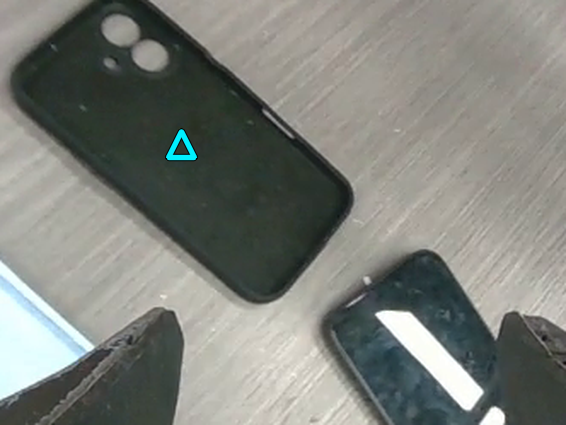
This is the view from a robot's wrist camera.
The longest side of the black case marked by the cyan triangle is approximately 6.1 inches.
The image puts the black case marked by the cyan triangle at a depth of 13.2 inches.
